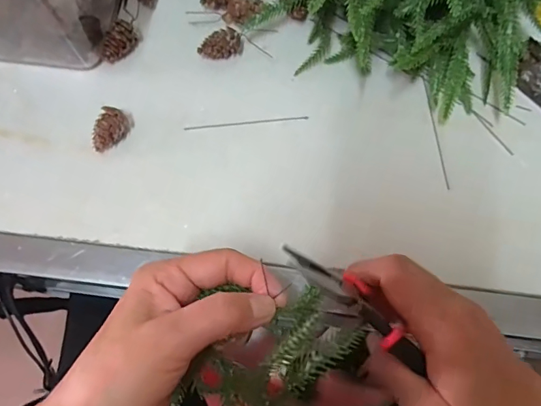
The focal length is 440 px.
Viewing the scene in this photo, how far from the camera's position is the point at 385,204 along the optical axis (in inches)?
13.37

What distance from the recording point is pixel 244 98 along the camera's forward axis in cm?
36.6

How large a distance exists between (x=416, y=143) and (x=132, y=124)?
0.230 meters

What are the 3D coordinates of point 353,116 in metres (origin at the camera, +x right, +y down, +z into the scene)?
(0.067, -0.070, 0.358)

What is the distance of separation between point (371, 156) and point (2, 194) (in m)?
0.294

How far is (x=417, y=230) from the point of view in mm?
332

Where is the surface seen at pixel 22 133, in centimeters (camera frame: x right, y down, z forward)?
(-20.2, -5.7, 35.8)

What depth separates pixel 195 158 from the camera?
35.1cm

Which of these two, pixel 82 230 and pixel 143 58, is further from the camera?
pixel 143 58

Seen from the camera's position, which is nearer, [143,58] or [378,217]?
[378,217]

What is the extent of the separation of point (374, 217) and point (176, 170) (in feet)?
0.522

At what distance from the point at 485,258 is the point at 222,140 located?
219 mm

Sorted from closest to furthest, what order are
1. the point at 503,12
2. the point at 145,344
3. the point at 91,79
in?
the point at 145,344 < the point at 503,12 < the point at 91,79

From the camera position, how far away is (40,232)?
338 millimetres

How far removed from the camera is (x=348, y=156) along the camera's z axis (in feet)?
1.147

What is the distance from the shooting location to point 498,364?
0.224 metres

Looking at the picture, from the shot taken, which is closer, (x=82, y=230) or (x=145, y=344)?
(x=145, y=344)

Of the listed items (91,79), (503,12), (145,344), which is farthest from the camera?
(91,79)

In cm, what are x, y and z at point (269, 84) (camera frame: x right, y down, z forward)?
(-0.1, -9.9, 36.9)

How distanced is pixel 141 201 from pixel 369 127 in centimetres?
19.0

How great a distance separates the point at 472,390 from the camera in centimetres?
21.1

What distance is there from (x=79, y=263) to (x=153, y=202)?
2.79 inches

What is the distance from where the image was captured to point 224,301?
0.212 m
